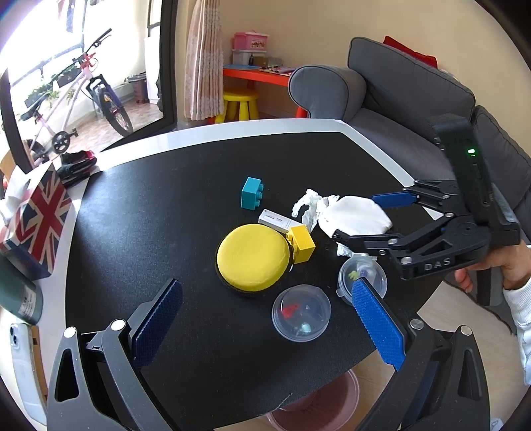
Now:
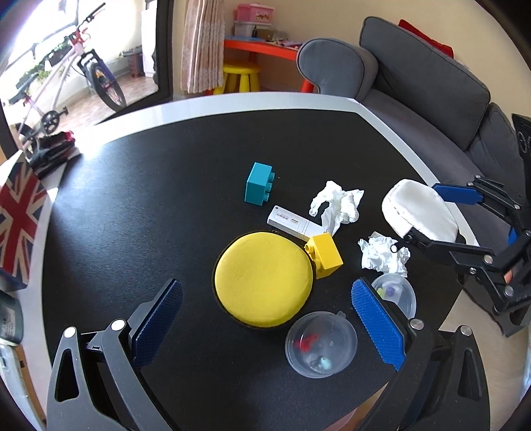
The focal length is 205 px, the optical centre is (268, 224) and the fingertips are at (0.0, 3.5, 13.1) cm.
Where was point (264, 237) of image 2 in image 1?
[253, 227]
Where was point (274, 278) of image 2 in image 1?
[259, 253]
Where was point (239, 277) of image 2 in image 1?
[233, 254]
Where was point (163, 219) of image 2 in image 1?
[176, 220]
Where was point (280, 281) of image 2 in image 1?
[264, 256]
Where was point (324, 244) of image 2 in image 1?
[300, 233]
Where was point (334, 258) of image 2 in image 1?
[308, 243]
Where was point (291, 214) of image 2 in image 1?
[277, 215]
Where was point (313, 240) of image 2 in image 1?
[291, 230]
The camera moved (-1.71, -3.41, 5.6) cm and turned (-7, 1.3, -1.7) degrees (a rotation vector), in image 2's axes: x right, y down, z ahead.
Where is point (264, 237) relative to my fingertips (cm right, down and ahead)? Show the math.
Match in image 1: (253, 227)
Lens distortion: small
Without the rotation = (253, 227) rotated by (7, -1.3, 1.7) degrees = (248, 201)
Shift in y = 201 − 237 = -36 px
Pixels from centre = 201 − 224 = -23 px
Depth = (focal length × move down − pixels from centre × move ahead) ÷ shift = (205 × (-3.41) − (-23) × 5.6) ÷ (-36) = (-699.05 − (-128.8)) ÷ (-36) = -570.25 ÷ (-36) = 15.8 cm
Right of the camera = (x − centre x) × depth ÷ focal length = (264 − 268) × 15.8 ÷ 205 = -0.3 cm
Down from the camera = (y − centre y) × depth ÷ focal length = (237 − 224) × 15.8 ÷ 205 = 1.0 cm
Offset = (right, down, depth) − fingertips = (-0.3, 1.0, 15.8) − (0.0, 3.5, 13.1) = (-0.3, -2.5, 2.7) cm
If I closed now, would that point be between the fingertips? no
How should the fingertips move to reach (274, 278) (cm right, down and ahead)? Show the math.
Match in image 1: (259, 253)
Lens distortion: small
Without the rotation = (259, 253) rotated by (7, -1.3, 1.7) degrees = (254, 227)
Shift in y = 227 − 278 = -51 px
Pixels from centre = 227 − 224 = 3 px
Depth = (focal length × move down − pixels from centre × move ahead) ÷ shift = (205 × (-3.41) − 3 × 5.6) ÷ (-51) = (-699.05 − 16.8) ÷ (-51) = -715.85 ÷ (-51) = 14.0 cm
Right of the camera = (x − centre x) × depth ÷ focal length = (274 − 268) × 14.0 ÷ 205 = 0.4 cm
Down from the camera = (y − centre y) × depth ÷ focal length = (278 − 224) × 14.0 ÷ 205 = 3.7 cm
Offset = (right, down, depth) − fingertips = (0.4, 3.7, 14.0) − (0.0, 3.5, 13.1) = (0.4, 0.2, 0.9) cm
If I closed now, would that point be between the fingertips? maybe
